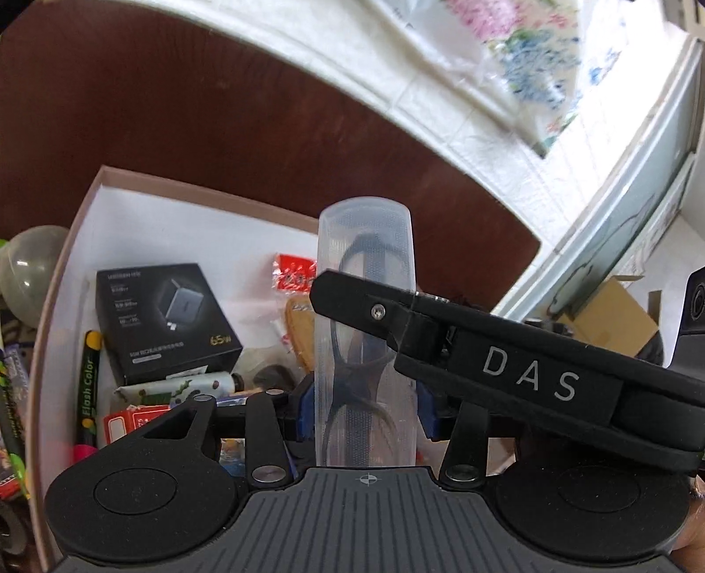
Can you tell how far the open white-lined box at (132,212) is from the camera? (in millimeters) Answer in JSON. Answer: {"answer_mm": 210}
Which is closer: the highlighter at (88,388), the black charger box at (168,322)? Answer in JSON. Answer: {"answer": "highlighter"}
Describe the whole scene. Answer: A black gripper is in the foreground, with a translucent case between its jaws. Behind it, an open box with a white interior holds a black box, a marker and other small items on a dark brown surface. A floral-patterned sheet and a cardboard box can be seen in the background.
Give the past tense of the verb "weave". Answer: Wove
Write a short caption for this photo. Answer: Gripper with a translucent case
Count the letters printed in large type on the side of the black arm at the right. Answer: There are three large letters on the arm.
